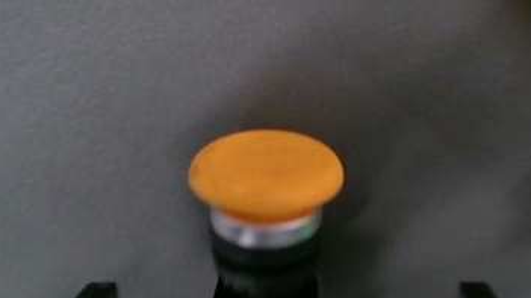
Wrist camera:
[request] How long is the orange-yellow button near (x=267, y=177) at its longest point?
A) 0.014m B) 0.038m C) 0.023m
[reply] B
